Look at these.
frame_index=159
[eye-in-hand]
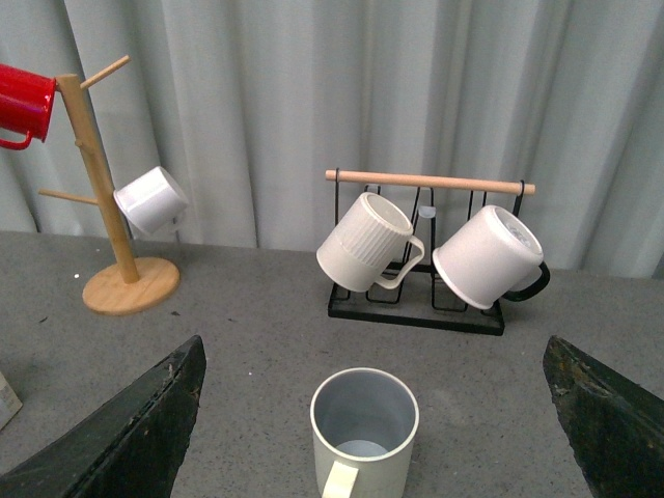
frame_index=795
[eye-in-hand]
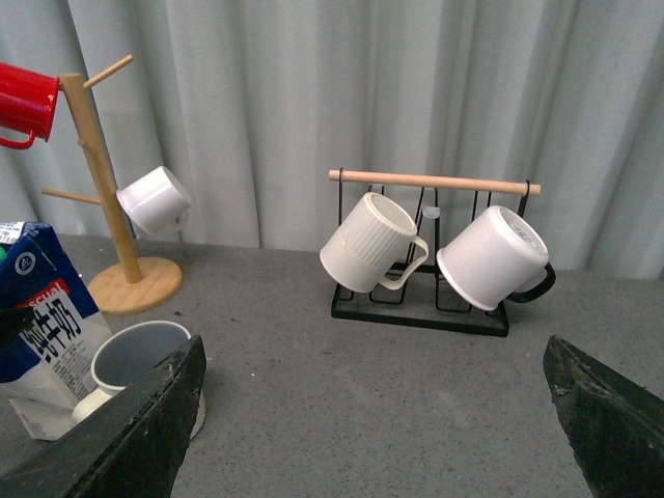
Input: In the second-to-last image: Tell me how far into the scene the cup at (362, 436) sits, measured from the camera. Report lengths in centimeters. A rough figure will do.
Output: 39 cm.
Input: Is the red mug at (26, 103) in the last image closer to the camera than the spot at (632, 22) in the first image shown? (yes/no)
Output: Yes.
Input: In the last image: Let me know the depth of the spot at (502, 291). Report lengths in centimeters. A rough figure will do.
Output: 46 cm.
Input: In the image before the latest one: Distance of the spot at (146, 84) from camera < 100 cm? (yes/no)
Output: Yes.
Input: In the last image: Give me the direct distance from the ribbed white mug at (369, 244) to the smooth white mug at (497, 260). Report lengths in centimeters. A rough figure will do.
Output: 14 cm.
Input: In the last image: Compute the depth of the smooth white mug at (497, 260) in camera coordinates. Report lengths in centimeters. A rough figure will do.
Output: 43 cm.
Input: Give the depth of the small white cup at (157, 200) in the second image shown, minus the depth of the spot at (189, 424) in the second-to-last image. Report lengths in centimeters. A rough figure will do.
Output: 43 cm.
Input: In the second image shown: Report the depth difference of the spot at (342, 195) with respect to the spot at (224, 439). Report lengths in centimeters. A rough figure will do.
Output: 15 cm.
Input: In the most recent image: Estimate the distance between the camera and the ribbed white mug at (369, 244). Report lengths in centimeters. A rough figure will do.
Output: 46 cm.
